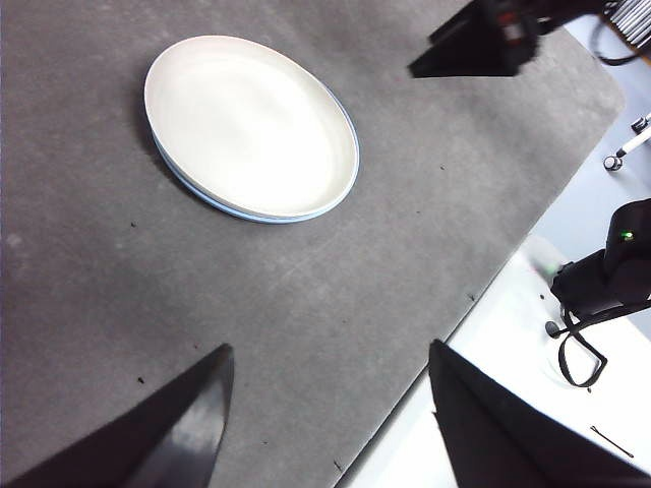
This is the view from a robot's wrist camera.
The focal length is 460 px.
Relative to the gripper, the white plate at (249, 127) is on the left.
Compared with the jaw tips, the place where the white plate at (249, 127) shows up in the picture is higher.
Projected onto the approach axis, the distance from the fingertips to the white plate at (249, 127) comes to 36 centimetres.
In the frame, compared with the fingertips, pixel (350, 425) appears lower.
